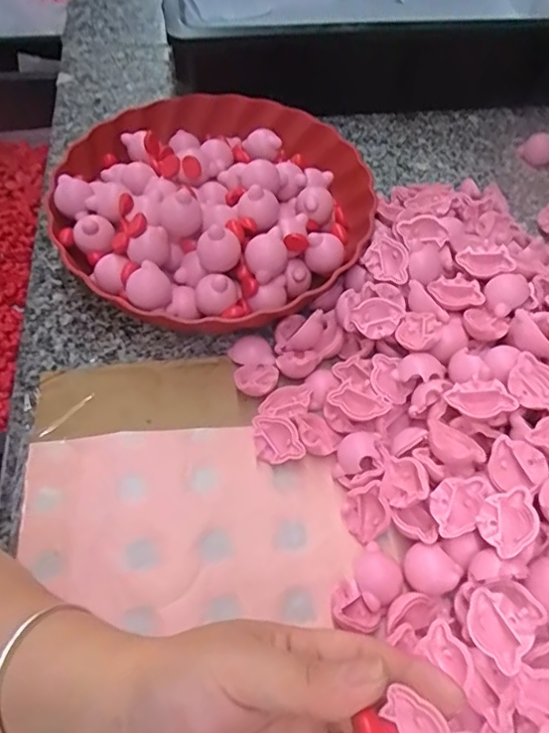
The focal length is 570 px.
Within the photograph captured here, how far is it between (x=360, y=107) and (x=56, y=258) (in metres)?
0.326

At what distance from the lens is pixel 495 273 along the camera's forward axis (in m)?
0.369

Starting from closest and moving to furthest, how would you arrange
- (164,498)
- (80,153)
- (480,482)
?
(480,482), (164,498), (80,153)

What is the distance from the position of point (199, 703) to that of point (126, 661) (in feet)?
0.131

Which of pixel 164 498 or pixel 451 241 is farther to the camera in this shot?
pixel 451 241

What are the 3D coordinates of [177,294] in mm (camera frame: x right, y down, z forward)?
(-65, -48, 381)

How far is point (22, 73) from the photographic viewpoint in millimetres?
784

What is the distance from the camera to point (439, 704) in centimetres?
20.8

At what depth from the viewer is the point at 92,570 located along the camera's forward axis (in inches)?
12.40

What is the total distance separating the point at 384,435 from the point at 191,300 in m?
0.154

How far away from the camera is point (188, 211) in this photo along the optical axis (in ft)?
1.221

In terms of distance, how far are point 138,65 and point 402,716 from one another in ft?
1.966

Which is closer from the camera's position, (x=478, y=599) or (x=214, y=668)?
(x=214, y=668)

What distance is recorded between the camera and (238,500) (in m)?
0.344

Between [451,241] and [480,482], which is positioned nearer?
[480,482]

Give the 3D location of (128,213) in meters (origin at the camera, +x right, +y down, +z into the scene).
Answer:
(-0.099, -0.104, 0.385)

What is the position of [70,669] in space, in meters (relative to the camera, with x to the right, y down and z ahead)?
(-0.085, 0.126, 0.237)

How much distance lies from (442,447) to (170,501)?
6.30 inches

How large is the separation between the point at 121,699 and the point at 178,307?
0.755ft

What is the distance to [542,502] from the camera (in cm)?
28.5

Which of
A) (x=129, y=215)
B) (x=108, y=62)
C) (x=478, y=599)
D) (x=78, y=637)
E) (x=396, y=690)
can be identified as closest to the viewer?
(x=396, y=690)

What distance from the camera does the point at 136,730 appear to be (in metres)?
0.214

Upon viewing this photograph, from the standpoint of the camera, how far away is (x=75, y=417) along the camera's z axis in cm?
36.2
